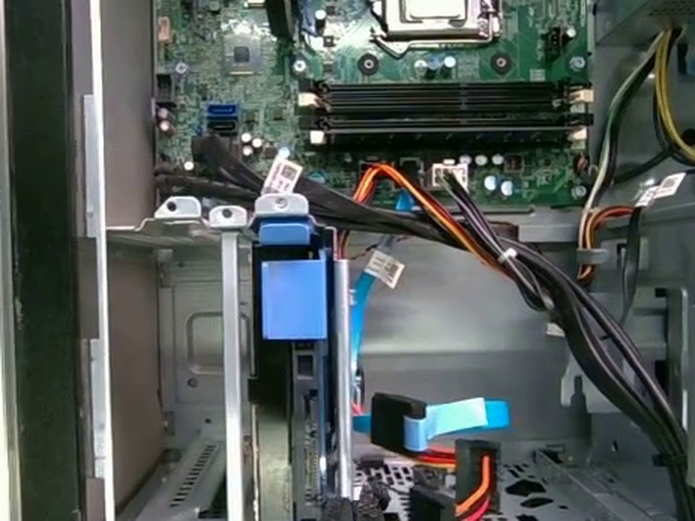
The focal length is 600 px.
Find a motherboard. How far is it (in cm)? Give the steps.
Position in the image: (335, 47)
Edges: (155, 66), (589, 66)
Size in the image = 589 - 155 = 434 px
Real size: about 24.5 cm
Depth = focal length * real size / size in the image = 600 * 24.5 / 434 = 33.9 cm
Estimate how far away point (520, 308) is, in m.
0.358
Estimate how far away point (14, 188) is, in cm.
17.8
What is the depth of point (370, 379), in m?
0.358
